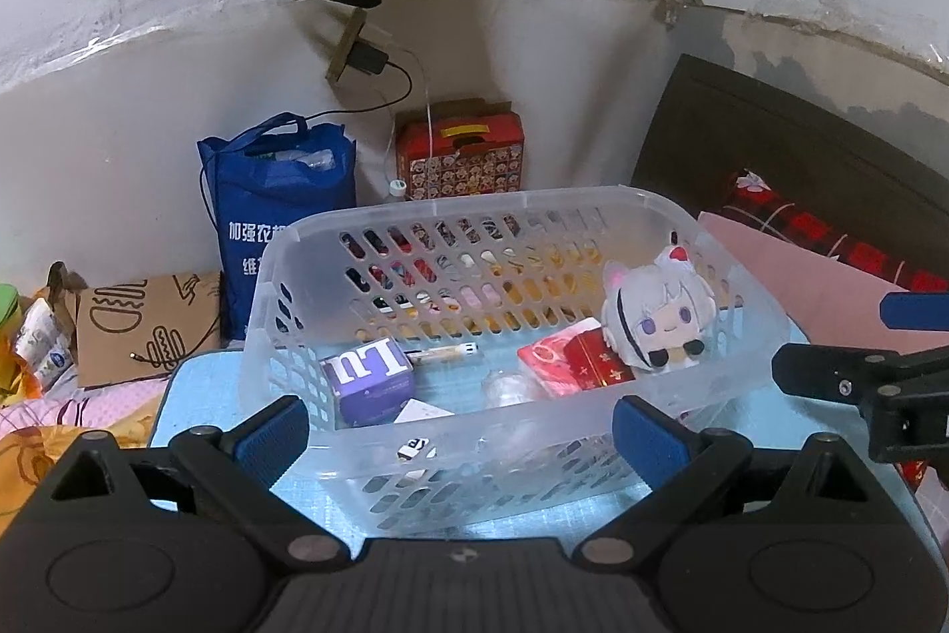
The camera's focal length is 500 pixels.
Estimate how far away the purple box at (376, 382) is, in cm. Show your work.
Real size ≈ 5.4 cm
Opposite edges: (335, 398), (412, 369)
Apparent size = √((412 − 335)² + (398 − 369)²) = 82 px
Depth = focal length × real size ÷ apparent size = 500 × 5.4 ÷ 82 = 32.9 cm
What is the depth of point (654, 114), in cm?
115.2
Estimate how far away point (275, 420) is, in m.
0.113
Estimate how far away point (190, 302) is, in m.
0.832
